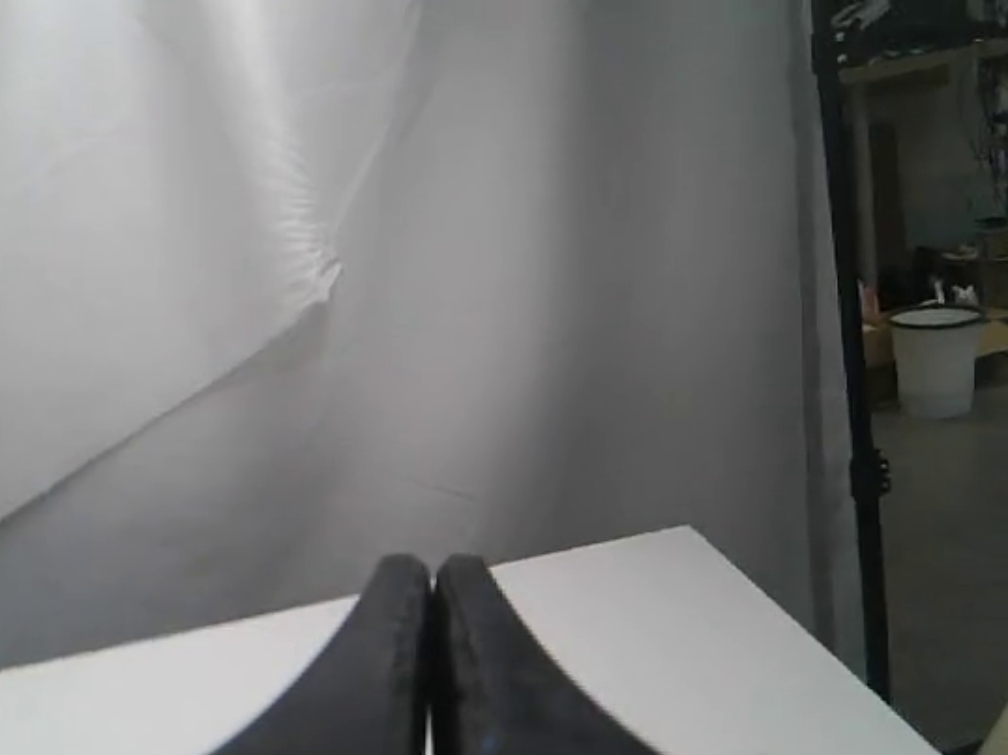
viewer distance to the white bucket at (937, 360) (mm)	2504
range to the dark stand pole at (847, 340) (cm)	92
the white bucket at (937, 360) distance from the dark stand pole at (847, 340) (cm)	186
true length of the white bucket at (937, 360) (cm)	32
